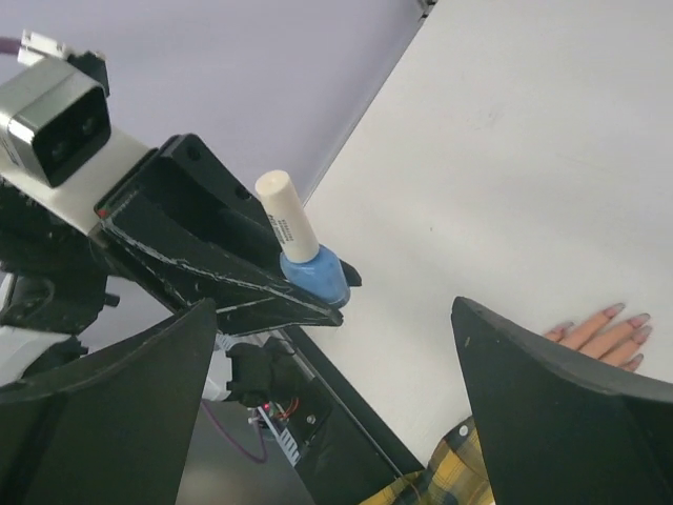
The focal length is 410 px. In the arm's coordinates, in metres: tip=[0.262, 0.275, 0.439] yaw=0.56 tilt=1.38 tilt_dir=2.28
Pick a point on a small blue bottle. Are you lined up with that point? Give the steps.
Small blue bottle: pixel (309, 265)
Going straight down, the gripper lands at: (569, 405)
Gap right in the image ≈ -0.029 m
Gap up in the image ≈ 0.031 m
Image right, in the arm's axes = (cos(yaw), sin(yaw)) = (cos(0.56), sin(0.56)) = (0.847, 0.531)
Image up, in the arm's axes = (-sin(yaw), cos(yaw)) = (-0.531, 0.847)
Move = gap right * image right + gap up * image up = -0.029 * (0.847, 0.531) + 0.031 * (-0.531, 0.847) = (-0.041, 0.011) m
Goal = tip + move = (0.262, 0.275) + (-0.041, 0.011) = (0.221, 0.286) m
Distance to move = sqrt((-0.041)^2 + 0.011^2) = 0.042 m
Lined up (within 0.02 m)? 0.042 >= 0.02, so no
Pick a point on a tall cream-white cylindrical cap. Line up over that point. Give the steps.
Tall cream-white cylindrical cap: pixel (274, 188)
Going straight down, the gripper lands at: (569, 405)
Gap right in the image ≈ -0.013 m
Gap up in the image ≈ 0.046 m
Image right, in the arm's axes = (cos(yaw), sin(yaw)) = (cos(0.56), sin(0.56)) = (0.847, 0.531)
Image up, in the arm's axes = (-sin(yaw), cos(yaw)) = (-0.531, 0.847)
Move = gap right * image right + gap up * image up = -0.013 * (0.847, 0.531) + 0.046 * (-0.531, 0.847) = (-0.035, 0.032) m
Goal = tip + move = (0.262, 0.275) + (-0.035, 0.032) = (0.227, 0.307) m
Distance to move = sqrt((-0.035)^2 + 0.032^2) = 0.047 m
Lined up before the move (within 0.02 m)? 0.047 >= 0.02, so no
